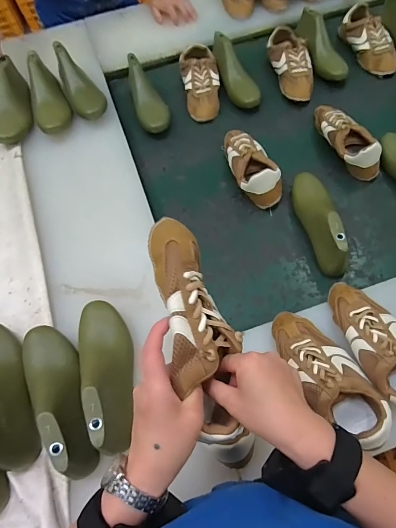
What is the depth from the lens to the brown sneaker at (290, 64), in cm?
87.8
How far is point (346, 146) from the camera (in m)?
0.719
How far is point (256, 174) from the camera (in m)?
0.703
